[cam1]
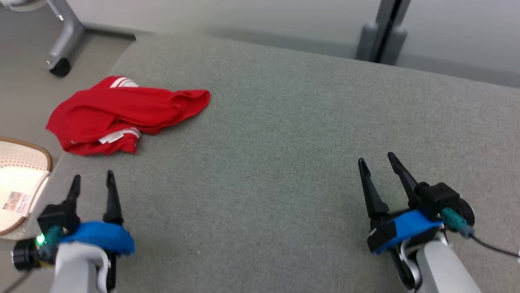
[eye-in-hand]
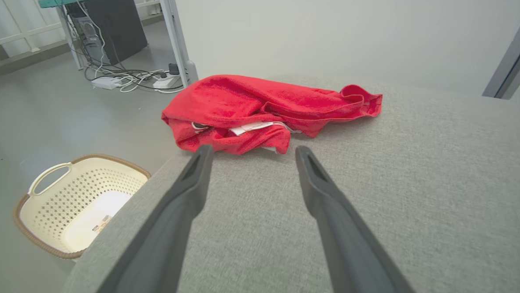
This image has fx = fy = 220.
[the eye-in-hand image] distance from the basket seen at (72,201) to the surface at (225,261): 26.7 inches.
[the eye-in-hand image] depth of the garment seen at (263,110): 10.0 inches.
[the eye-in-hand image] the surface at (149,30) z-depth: 100.7 inches.
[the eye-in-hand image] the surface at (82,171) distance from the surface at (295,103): 26.8 inches.
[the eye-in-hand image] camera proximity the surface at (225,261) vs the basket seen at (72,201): The surface at (225,261).
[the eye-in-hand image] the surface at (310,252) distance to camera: 6.6 inches.
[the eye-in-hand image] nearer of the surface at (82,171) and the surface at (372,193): The surface at (372,193).
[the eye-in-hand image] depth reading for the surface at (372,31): 22.4 inches.
